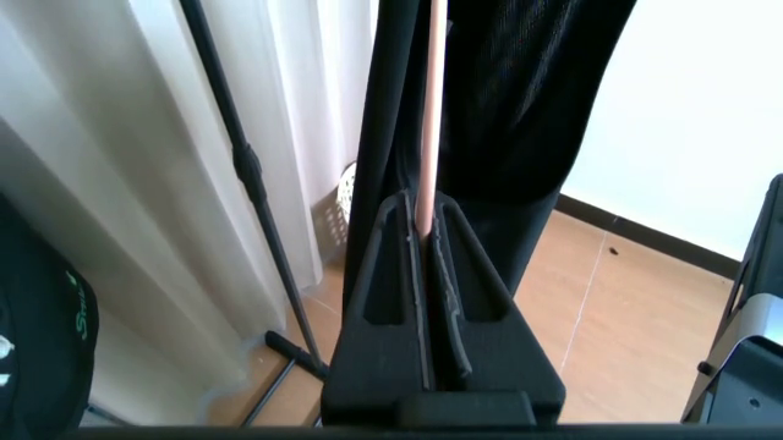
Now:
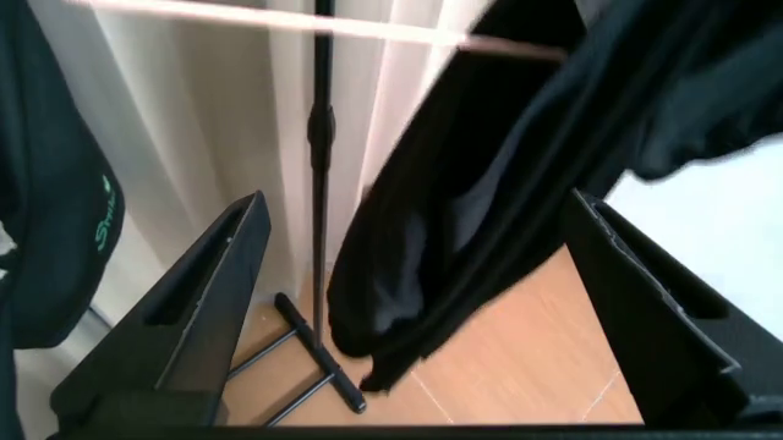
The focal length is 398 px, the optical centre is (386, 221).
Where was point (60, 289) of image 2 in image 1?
[60, 382]
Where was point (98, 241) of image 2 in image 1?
[80, 331]
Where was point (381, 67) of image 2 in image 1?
[284, 97]
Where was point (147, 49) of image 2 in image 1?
[67, 148]
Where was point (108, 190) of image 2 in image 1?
[74, 283]
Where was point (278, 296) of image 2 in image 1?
[267, 335]
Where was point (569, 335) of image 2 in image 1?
[537, 274]
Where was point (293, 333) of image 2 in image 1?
[292, 363]
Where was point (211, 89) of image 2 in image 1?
[137, 165]
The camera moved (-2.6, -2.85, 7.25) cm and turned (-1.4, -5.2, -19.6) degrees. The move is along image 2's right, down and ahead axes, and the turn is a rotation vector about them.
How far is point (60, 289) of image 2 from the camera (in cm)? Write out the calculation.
In image 1: (60, 382)
Lens distortion: small
Without the rotation = (60, 382) rotated by (1.4, 5.2, 19.6) degrees = (88, 257)
Shift in y = 257 - 289 = -32 px
Pixels from centre = 257 - 221 = 36 px
Depth = (focal length · move down - pixels from centre · move ahead) / shift = (398 · (-2.85) - 36 · 7.25) / (-32) = (-1134.3 - 261) / (-32) = -1395.3 / (-32) = 43.6 cm
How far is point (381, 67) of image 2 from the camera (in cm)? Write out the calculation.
In image 1: (284, 97)
Lens distortion: small
Without the rotation = (284, 97) rotated by (1.4, 5.2, 19.6) degrees = (369, 67)
Shift in x = 369 - 381 = -12 px
Pixels from centre = 369 - 386 = -17 px
Depth = (focal length · move right - pixels from centre · move ahead) / shift = (398 · (-2.6) - (-17) · 7.25) / (-12) = (-1034.8 - (-123.25)) / (-12) = -911.55 / (-12) = 76.0 cm
